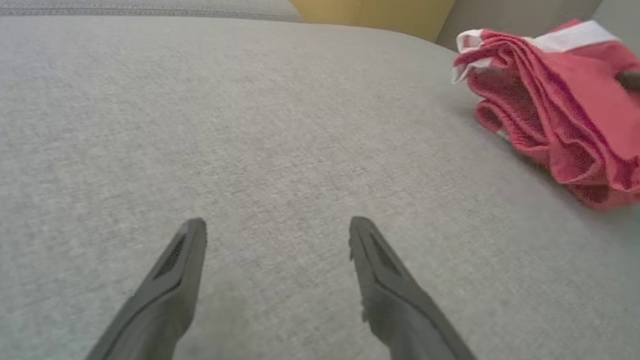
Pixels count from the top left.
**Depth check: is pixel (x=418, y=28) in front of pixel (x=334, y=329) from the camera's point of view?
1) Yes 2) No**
2

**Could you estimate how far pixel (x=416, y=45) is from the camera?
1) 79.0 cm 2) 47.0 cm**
2

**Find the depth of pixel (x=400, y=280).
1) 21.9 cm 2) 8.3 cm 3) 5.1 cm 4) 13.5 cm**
2

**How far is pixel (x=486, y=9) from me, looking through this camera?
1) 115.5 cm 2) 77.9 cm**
2

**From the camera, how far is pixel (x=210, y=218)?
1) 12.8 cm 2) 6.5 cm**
1

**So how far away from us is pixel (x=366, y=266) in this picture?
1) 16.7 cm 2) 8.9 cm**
2

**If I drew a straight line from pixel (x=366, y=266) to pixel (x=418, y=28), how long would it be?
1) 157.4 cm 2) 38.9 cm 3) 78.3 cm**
3

